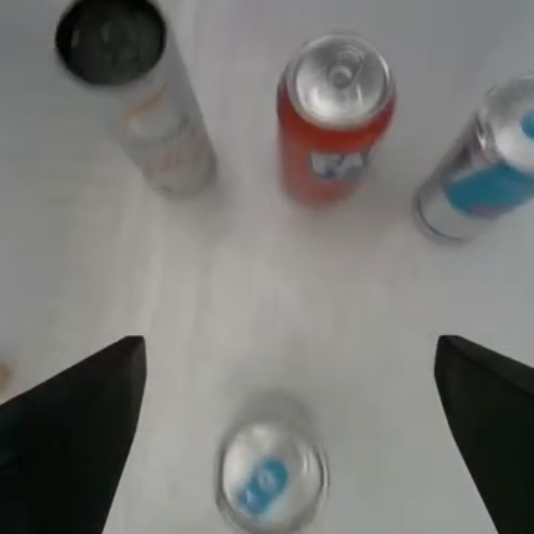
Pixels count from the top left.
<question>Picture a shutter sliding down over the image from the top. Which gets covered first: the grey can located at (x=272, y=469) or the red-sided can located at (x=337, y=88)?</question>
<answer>the red-sided can</answer>
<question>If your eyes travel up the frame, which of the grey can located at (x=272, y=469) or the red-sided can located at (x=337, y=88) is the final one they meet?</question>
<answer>the red-sided can</answer>
